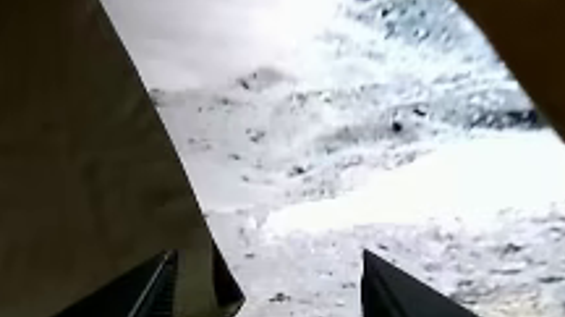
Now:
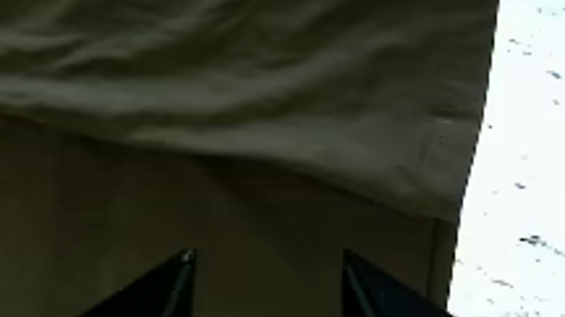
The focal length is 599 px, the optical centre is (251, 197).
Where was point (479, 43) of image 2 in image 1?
[180, 191]
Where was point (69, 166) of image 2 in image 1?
out of view
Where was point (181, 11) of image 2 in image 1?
out of view
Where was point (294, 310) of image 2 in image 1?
out of view
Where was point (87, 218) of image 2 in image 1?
out of view
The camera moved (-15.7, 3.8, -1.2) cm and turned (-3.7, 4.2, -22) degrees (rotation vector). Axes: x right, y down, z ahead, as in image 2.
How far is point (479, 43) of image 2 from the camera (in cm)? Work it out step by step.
Same point in image 1: (180, 191)
Lens distortion: small
Corrected for the turn = (180, 191) rotated by (3.7, -4.2, 22) degrees = (151, 118)
Shift in x = 151 − 479 = -328 px
Pixels from centre = 151 − 251 = -100 px
Depth = (focal length × move right − pixels from centre × move ahead) / shift = (599 × (-15.7) − (-100) × (-1.2)) / (-328) = (-9404.3 − 120) / (-328) = -9524.3 / (-328) = 29.0 cm
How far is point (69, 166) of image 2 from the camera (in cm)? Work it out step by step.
Same point in image 1: out of view, so can't triangulate
Depth ≈ 38.7 cm
